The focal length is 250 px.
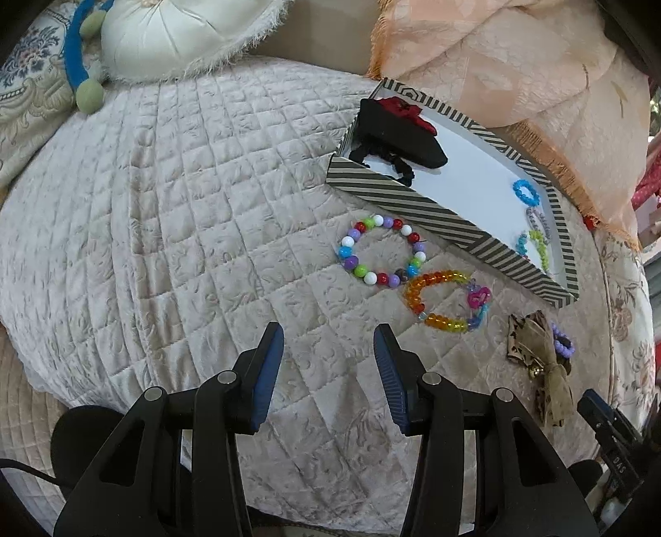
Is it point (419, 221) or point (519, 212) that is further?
point (519, 212)

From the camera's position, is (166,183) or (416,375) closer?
(416,375)

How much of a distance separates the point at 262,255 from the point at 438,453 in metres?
0.163

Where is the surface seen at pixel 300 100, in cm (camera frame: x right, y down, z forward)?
(-3.5, -22.4, 28.0)

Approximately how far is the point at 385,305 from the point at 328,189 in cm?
11.3

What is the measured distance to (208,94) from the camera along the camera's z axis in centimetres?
25.8

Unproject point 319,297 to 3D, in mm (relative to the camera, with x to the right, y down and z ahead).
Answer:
(-5, 18, 175)

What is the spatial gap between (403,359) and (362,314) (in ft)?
0.287

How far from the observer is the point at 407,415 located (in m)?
0.065

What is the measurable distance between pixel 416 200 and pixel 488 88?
33.7cm

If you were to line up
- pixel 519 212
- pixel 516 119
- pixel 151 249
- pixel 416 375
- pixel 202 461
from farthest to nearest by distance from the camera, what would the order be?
pixel 516 119, pixel 519 212, pixel 151 249, pixel 416 375, pixel 202 461

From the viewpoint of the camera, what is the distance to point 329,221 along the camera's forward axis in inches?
8.08

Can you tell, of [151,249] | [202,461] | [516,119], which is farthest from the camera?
[516,119]

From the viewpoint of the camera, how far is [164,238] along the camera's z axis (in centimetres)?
16.9

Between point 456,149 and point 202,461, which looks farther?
point 456,149

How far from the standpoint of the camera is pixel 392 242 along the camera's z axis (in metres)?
0.208

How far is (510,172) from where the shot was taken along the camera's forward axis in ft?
1.026

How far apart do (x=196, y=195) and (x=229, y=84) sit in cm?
22.0

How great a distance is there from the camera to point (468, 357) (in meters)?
0.177

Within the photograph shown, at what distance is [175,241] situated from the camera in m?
0.171

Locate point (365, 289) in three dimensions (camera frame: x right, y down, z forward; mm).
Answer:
(28, 14, 185)

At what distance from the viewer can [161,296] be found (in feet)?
0.496

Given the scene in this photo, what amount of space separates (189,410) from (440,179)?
29.5 centimetres
